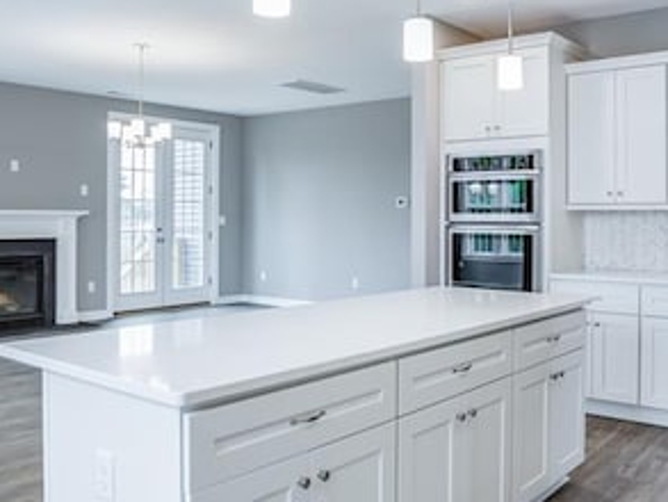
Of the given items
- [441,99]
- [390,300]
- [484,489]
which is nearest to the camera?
[484,489]

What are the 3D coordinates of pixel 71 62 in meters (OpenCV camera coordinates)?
(-2.46, -1.80, 6.88)

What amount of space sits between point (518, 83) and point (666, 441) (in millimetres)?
2280

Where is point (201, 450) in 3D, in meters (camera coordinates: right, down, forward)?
(-0.28, 0.43, 1.59)

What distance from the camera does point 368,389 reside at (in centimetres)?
202

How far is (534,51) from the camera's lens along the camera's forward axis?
4481mm

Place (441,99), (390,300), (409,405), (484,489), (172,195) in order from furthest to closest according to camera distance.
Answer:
1. (172,195)
2. (441,99)
3. (390,300)
4. (484,489)
5. (409,405)

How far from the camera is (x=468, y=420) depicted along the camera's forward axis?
2.44m

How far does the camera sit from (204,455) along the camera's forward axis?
1.59m

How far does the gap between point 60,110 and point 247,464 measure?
7607mm

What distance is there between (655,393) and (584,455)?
3.22 feet

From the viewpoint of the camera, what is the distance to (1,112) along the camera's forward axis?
7.88 m

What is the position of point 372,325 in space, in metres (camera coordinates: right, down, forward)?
(0.14, 0.26, 2.46)

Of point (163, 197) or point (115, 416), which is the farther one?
point (163, 197)

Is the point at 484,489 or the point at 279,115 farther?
the point at 279,115

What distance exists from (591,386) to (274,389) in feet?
10.7

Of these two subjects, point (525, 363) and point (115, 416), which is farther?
point (525, 363)

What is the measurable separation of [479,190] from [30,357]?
342 cm

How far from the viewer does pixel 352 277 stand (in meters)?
9.00

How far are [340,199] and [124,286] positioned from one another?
9.59 feet

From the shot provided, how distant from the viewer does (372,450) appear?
6.70 feet

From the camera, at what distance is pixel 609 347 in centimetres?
432

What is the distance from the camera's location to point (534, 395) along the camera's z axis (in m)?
2.85
